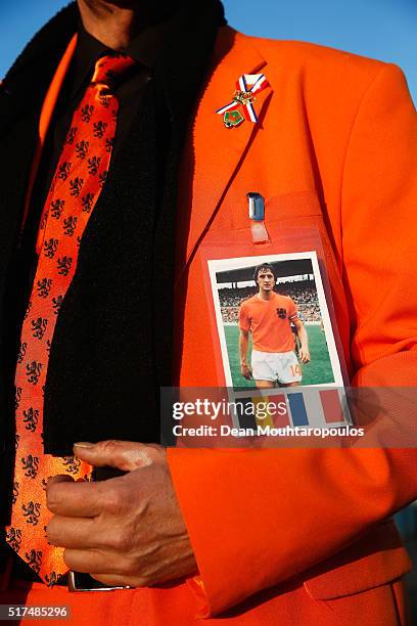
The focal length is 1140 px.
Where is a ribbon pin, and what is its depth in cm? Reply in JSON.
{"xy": [243, 100], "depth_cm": 96.9}
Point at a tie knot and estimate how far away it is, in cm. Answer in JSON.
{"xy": [110, 69], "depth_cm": 103.3}
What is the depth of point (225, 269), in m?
0.90
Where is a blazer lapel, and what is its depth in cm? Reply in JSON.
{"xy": [219, 139], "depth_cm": 95.5}
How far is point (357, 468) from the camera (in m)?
0.85
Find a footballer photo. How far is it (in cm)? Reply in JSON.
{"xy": [274, 322], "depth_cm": 88.9}
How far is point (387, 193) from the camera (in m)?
0.92
